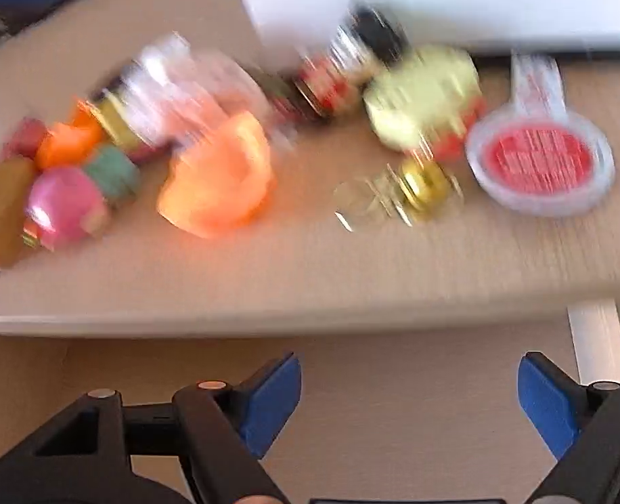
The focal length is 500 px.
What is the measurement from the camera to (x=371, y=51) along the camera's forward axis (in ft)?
0.796

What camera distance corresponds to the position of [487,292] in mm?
189

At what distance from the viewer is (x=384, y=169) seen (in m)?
0.240

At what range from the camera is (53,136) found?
28.9 centimetres

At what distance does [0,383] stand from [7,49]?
537 millimetres

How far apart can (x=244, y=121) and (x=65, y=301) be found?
135 millimetres

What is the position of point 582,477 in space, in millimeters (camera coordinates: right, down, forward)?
(36, 32, 58)

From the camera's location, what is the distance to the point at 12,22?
26.33 inches

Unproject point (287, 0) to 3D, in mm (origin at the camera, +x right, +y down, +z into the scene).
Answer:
(-17, -139, 263)

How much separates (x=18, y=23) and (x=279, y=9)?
65.2cm

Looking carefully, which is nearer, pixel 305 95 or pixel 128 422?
pixel 128 422

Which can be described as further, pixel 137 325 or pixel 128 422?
pixel 137 325

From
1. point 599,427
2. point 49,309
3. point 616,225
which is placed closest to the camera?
point 599,427

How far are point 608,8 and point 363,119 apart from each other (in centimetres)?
15.2

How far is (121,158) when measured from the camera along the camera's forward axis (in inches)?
10.82

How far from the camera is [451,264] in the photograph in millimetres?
199

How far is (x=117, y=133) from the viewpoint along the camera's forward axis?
27.4 centimetres

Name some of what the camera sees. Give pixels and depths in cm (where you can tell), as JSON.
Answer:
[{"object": "gold bell", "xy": [422, 187], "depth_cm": 21.8}, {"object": "desk", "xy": [469, 258], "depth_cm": 19.9}, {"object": "red round tag", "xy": [540, 160], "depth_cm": 20.5}, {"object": "open wooden drawer", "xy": [594, 332]}, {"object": "small doll", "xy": [348, 68], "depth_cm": 24.9}, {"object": "yellow cheese charm", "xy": [422, 102], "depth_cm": 23.0}]
